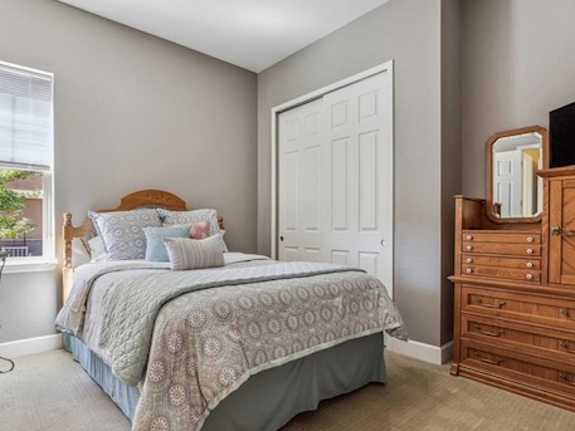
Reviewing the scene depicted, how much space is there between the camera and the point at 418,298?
3087mm

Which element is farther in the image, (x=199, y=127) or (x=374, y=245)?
(x=199, y=127)

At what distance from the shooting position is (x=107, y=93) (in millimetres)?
3380

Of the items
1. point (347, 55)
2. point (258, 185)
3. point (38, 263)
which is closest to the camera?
point (38, 263)

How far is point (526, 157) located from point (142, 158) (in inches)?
129

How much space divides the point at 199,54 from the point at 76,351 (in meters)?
3.21

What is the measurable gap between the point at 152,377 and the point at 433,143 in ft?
8.57

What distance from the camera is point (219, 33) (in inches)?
147

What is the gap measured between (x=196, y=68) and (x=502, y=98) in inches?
116

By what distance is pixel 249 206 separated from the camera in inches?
180

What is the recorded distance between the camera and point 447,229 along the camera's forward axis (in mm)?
3021

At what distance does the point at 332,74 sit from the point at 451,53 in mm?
1086

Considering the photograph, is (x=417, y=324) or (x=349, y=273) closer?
(x=349, y=273)

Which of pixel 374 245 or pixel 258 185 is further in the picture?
pixel 258 185

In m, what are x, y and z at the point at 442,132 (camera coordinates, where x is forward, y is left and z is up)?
(3.00, -1.19, 0.64)

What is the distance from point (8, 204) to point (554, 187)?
3.91 m

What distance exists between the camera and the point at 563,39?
277 cm

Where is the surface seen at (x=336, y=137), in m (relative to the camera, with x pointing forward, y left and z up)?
(3.78, -0.48, 0.77)

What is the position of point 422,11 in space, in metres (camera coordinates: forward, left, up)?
(3.12, -1.06, 1.62)

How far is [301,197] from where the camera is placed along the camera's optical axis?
4.16 metres

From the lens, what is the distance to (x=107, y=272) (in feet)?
7.69

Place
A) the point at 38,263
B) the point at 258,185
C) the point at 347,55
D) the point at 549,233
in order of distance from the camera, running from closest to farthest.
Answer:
the point at 549,233 < the point at 38,263 < the point at 347,55 < the point at 258,185

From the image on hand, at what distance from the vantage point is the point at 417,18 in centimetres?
314
